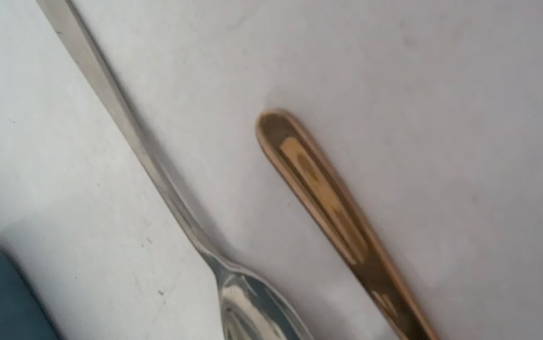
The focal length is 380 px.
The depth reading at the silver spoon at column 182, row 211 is 10.8 cm.
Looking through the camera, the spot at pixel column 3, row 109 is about 15.9 cm away.
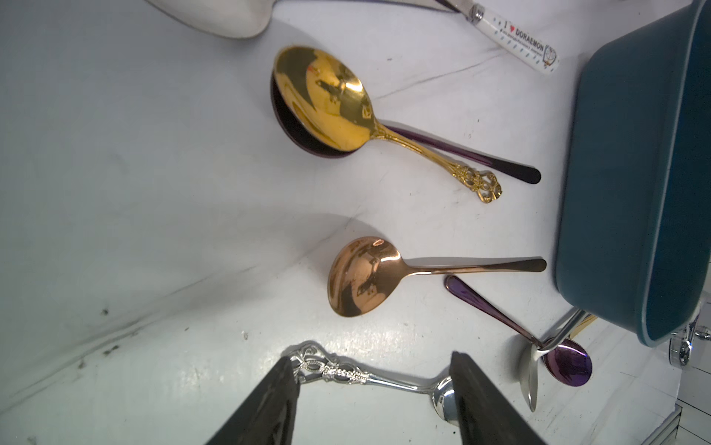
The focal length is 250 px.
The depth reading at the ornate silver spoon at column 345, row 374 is 14.6 cm.
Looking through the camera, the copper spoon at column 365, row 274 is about 13.1 cm away.
